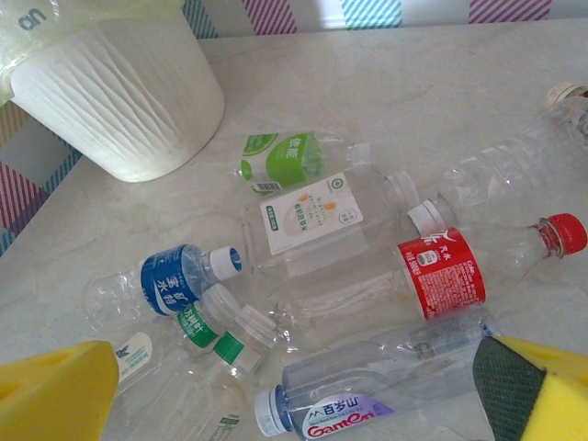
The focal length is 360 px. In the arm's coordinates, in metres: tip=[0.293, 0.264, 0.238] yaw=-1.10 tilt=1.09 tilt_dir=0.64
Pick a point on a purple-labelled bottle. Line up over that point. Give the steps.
Purple-labelled bottle: at (367, 391)
Where the gripper would land: (388, 432)
Offset right in the picture ~ -0.005 m
Offset up in the picture ~ 0.019 m
Picture right, in the arm's axes = (cos(yaw), sin(yaw)) = (cos(-1.10), sin(-1.10)) = (0.454, -0.891)
Picture up, in the arm's axes = (-sin(yaw), cos(yaw)) = (0.891, 0.454)
Move = offset right * picture right + offset up * picture up = -0.005 * (0.454, -0.891) + 0.019 * (0.891, 0.454) = (0.015, 0.013) m
Goal = tip + move = (0.293, 0.264) + (0.015, 0.013) = (0.308, 0.277) m
Distance to move = sqrt(0.015**2 + 0.013**2) = 0.01985 m
Lined up to begin with (within 0.02 m)? 0.01985 < 0.02, so yes
